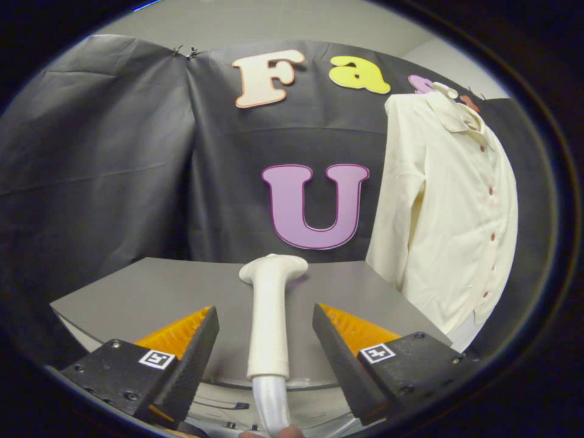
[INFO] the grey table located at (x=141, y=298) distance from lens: 20.1 cm
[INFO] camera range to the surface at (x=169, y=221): 47.2 cm
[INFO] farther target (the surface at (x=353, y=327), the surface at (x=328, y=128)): the surface at (x=328, y=128)
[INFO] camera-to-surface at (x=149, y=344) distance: 6.7 cm
